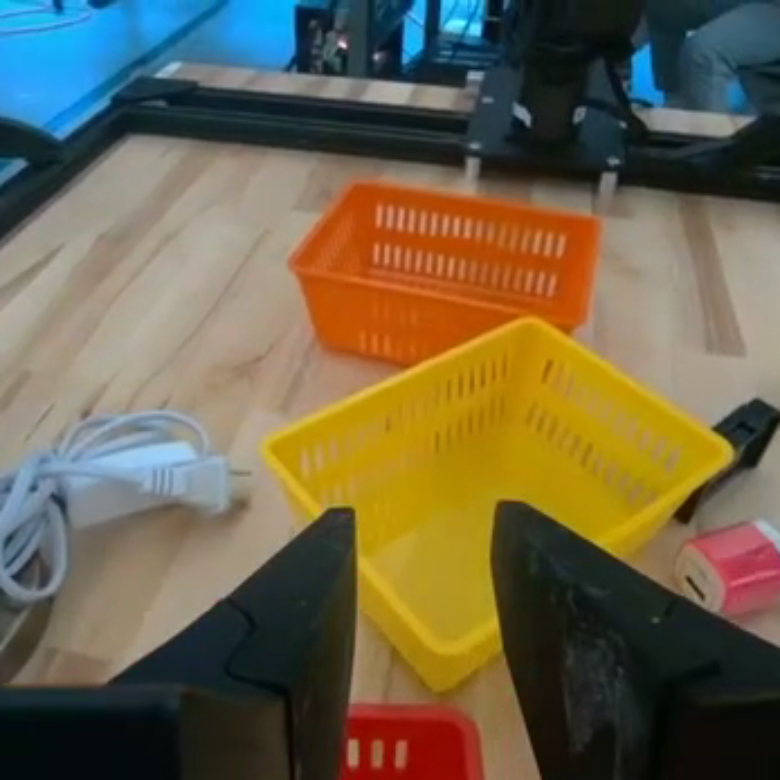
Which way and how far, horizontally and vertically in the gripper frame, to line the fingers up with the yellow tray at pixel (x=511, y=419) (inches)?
right 2.4 inches, down 2.8 inches
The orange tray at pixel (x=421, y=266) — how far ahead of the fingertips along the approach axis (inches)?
approx. 14.7 inches
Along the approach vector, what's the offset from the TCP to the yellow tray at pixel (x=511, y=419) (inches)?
approx. 9.6 inches
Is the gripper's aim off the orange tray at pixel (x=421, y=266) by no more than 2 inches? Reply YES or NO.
YES
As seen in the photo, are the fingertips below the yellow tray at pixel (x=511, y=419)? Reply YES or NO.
YES
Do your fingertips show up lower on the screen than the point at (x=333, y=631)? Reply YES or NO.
NO
